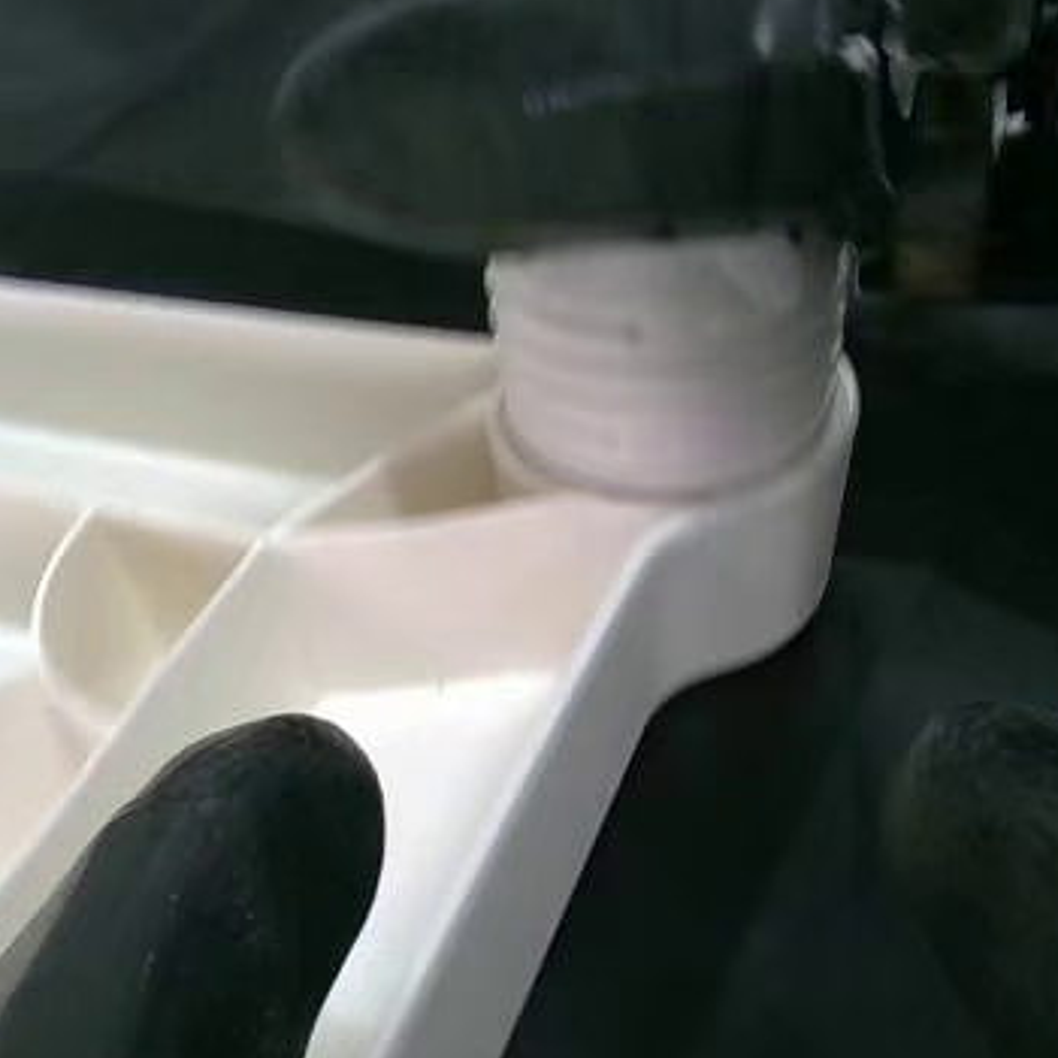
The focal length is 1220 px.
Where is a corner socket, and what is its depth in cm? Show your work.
Position in the image: (660, 397)
Endpoints: (497, 382), (837, 357)
Apparent size = sqrt((837 - 497)^2 + (382 - 357)^2) = 341 px
Actual size: about 4.1 cm
Depth = focal length * actual size / apparent size = 1220 * 4.1 / 341 = 14.7 cm
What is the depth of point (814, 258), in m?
0.125
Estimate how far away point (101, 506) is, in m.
0.166
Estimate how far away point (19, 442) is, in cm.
19.3
